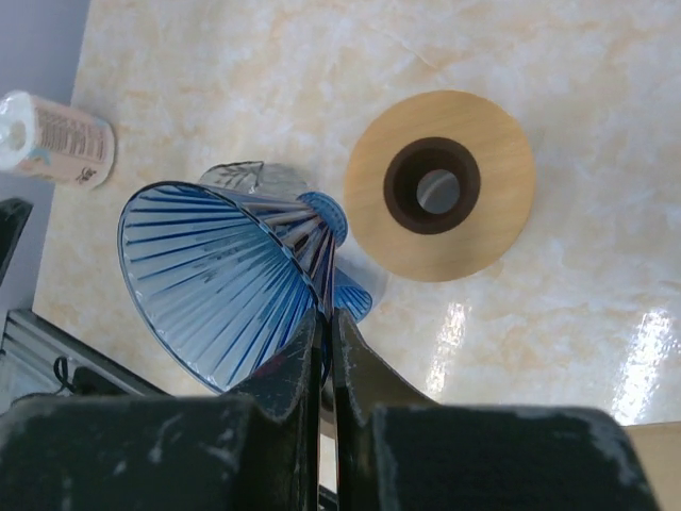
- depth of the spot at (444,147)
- Approx. 255 mm
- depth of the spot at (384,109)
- Approx. 425 mm
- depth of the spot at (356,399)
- Approx. 72 mm
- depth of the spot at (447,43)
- Approx. 399 mm
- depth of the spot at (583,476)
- Approx. 30 mm
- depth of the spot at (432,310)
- Approx. 402 mm
